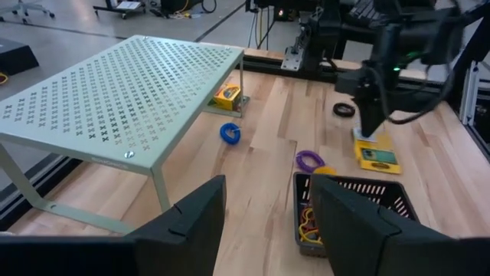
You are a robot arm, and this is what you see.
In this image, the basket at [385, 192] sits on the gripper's right.
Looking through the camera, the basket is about 14.2in away.
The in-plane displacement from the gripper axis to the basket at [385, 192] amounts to 7.6in right and 5.5in down.
